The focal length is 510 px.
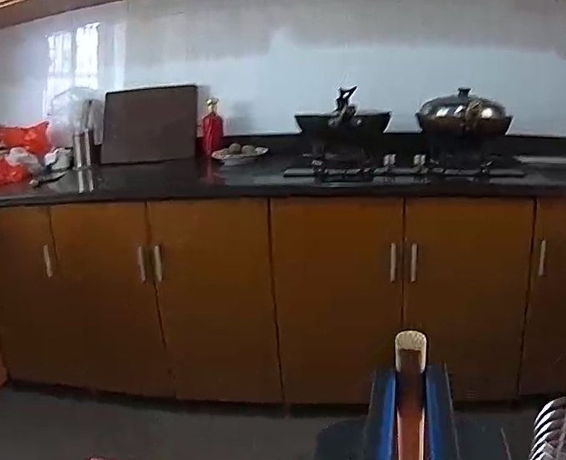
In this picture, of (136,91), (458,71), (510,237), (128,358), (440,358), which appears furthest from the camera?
(136,91)

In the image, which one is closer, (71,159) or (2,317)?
(2,317)

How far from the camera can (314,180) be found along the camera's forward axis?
1.41m

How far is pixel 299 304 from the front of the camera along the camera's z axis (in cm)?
144.6

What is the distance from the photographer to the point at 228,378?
5.082 ft

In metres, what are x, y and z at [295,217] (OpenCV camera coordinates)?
(0.033, -0.033, 1.385)

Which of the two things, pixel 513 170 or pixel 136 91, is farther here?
pixel 136 91

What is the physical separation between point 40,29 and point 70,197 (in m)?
1.01

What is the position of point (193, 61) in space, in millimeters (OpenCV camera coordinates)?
(-367, -638, 1888)

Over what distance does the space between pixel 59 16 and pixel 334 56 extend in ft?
4.03

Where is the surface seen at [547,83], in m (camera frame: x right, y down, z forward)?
(0.955, -0.563, 1.672)

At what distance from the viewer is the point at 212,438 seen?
4.761ft

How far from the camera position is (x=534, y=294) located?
52.23 inches

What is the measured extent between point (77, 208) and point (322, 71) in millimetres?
971

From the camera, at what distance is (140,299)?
4.999ft

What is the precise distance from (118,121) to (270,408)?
1196 mm

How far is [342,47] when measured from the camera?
1781 mm

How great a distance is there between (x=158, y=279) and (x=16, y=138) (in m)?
1.00

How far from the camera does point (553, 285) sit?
1310 millimetres

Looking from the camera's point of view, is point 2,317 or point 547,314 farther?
point 2,317

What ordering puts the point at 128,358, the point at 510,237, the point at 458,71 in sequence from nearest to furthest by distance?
the point at 510,237, the point at 128,358, the point at 458,71

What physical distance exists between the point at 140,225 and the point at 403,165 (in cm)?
78.9

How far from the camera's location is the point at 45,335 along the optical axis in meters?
1.63
